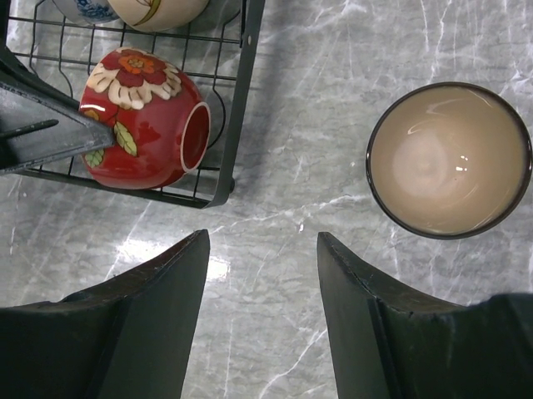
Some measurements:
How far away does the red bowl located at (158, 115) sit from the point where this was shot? 23.0 cm
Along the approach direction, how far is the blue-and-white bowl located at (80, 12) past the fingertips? 22.8 cm
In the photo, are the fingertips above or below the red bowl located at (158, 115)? below
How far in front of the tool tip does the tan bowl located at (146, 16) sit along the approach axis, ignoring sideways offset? 21.2 cm
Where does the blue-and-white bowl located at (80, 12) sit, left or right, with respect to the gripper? left
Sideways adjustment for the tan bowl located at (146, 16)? 10.3 cm left
